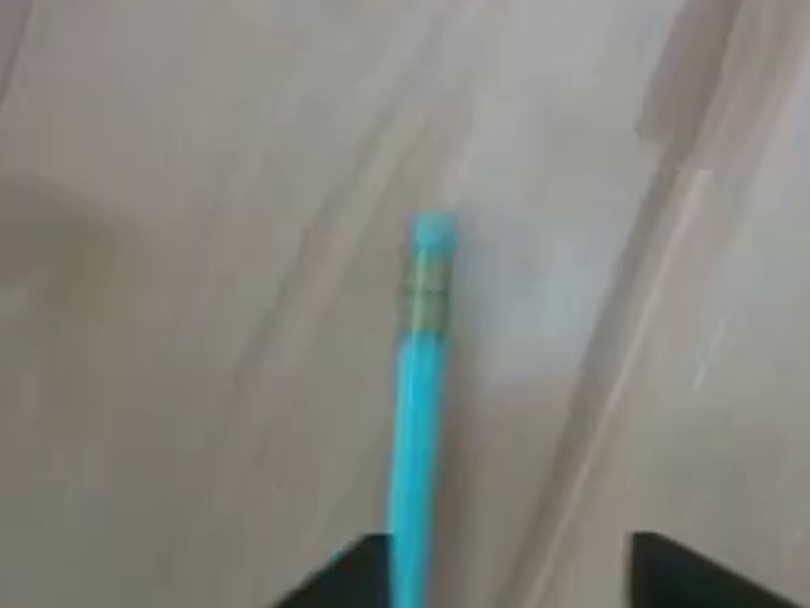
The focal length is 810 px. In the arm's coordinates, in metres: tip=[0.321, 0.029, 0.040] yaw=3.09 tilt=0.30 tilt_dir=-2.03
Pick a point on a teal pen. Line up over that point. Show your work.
Teal pen: pixel (413, 511)
Where the gripper would land: (474, 520)
Error right in the image ~ -0.011 m
Error up in the image ~ 0.001 m
Image right, in the arm's axes = (cos(yaw), sin(yaw)) = (cos(3.09), sin(3.09)) = (-0.999, 0.052)
Image up, in the arm's axes = (-sin(yaw), cos(yaw)) = (-0.052, -0.999)
Move = error right * image right + error up * image up = -0.011 * (-0.999, 0.052) + 0.001 * (-0.052, -0.999) = (0.011, -0.002) m
New position = tip + move = (0.321, 0.029) + (0.011, -0.002) = (0.332, 0.027) m
Distance to move = sqrt(0.011**2 + (-0.002)**2) = 0.011 m
Lined up to begin with (within 0.02 m)? 0.011 < 0.02, so yes
